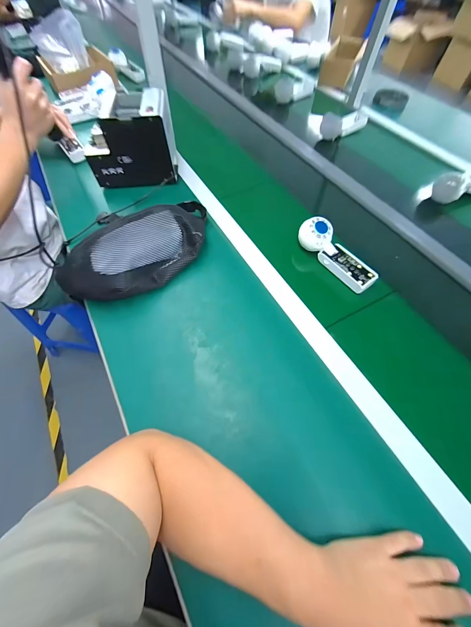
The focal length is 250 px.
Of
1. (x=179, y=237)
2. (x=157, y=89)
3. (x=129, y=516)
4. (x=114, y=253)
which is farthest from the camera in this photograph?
(x=157, y=89)

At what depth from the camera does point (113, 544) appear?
16.9 centimetres

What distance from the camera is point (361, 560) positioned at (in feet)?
0.830

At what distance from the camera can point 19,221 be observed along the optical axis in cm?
61.2

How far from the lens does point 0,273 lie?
654 mm

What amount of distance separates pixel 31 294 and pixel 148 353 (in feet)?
1.790

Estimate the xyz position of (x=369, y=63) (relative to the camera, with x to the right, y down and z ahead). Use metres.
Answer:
(0.396, -0.737, 0.745)

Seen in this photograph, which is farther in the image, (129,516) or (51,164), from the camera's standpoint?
(51,164)

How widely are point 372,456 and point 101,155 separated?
731 millimetres

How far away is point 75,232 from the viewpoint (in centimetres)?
52.7

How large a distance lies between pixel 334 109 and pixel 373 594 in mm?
1213

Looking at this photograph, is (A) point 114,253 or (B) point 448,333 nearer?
(A) point 114,253

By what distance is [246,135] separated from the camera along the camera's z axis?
2.901ft

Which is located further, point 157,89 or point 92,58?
point 92,58

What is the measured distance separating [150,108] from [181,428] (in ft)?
1.907

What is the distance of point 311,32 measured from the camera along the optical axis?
1222 millimetres

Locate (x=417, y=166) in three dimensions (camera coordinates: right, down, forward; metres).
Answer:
(0.527, -0.425, 0.731)

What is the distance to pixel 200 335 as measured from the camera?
0.418m

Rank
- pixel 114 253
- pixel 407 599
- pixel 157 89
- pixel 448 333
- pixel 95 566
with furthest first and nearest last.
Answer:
pixel 448 333 → pixel 157 89 → pixel 114 253 → pixel 407 599 → pixel 95 566

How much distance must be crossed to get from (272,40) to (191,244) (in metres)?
1.171

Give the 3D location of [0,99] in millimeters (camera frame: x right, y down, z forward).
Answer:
(-449, -411, 484)

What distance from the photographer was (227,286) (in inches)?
18.18

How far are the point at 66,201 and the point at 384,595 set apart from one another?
821 mm
